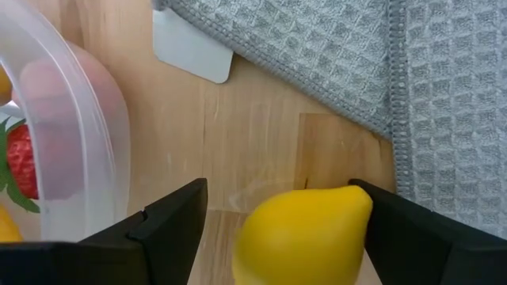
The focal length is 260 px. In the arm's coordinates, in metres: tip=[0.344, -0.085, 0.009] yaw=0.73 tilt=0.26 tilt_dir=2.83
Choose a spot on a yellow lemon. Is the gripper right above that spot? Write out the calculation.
Yellow lemon: at (305, 233)
Where the gripper would land: (279, 188)
Gap right in the picture ≈ 0.010 m
Gap up in the picture ≈ -0.006 m
Picture right, in the arm's axes = (cos(yaw), sin(yaw)) = (cos(0.73), sin(0.73)) = (0.745, 0.667)
Picture up, in the arm's axes = (-sin(yaw), cos(yaw)) = (-0.667, 0.745)
Move = gap right × picture right + gap up × picture up = 0.010 × (0.745, 0.667) + (-0.006) × (-0.667, 0.745) = (0.011, 0.002) m
New position = tip + move = (0.344, -0.085) + (0.011, 0.002) = (0.355, -0.083) m
Length of the move = √(0.011² + 0.002²) = 0.011 m
Lined up (within 0.02 m)? 0.011 < 0.02, so yes
